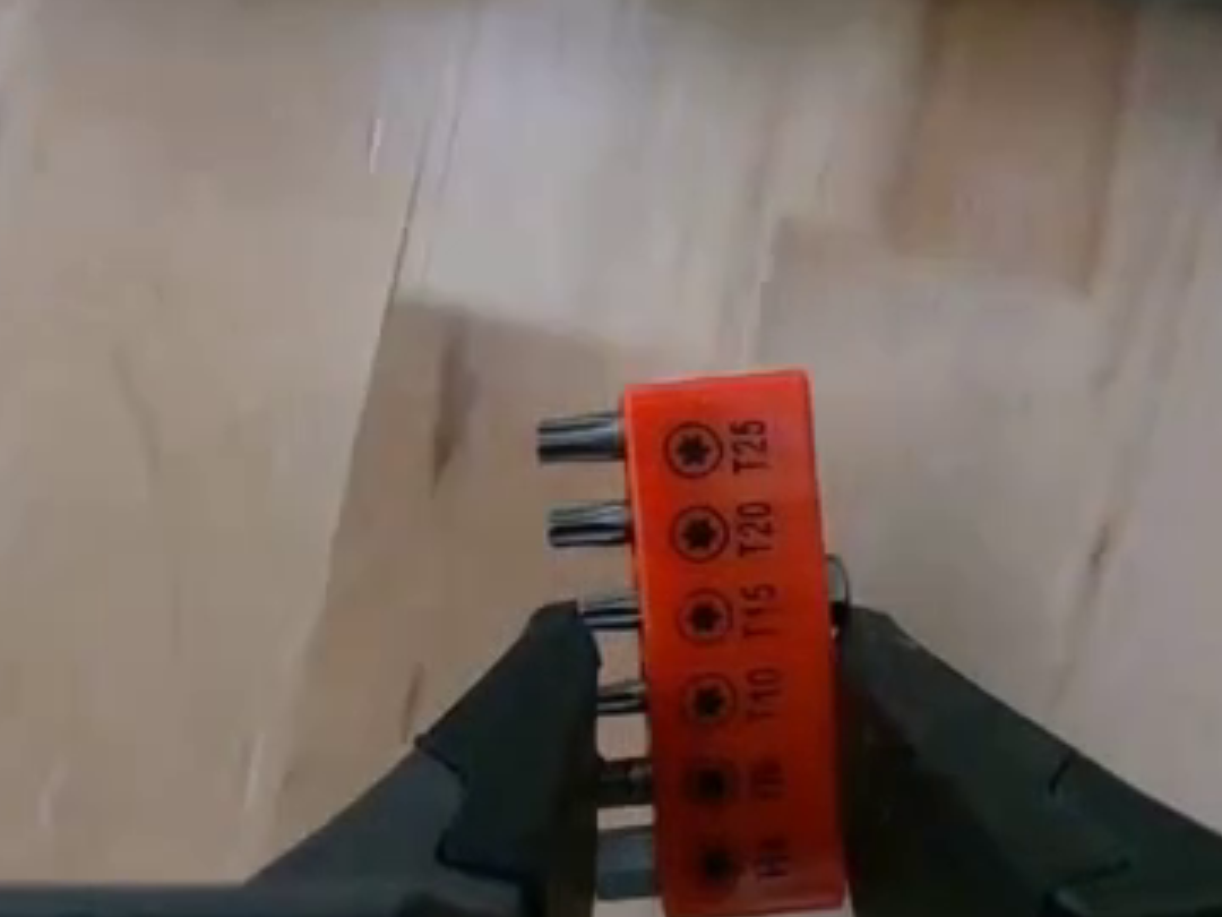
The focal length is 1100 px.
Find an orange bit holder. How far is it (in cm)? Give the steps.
Pixel: (721, 429)
Edge pixels: (715, 377), (757, 912)
Size in pixels = √((757 − 715)² + (912 − 377)²) = 537 px
Actual size ≈ 4.8 cm
Depth = focal length × actual size / size in pixels = 1100 × 4.8 / 537 = 9.8 cm
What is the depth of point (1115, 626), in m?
0.140
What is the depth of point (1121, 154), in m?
0.143
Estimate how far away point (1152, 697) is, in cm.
14.1
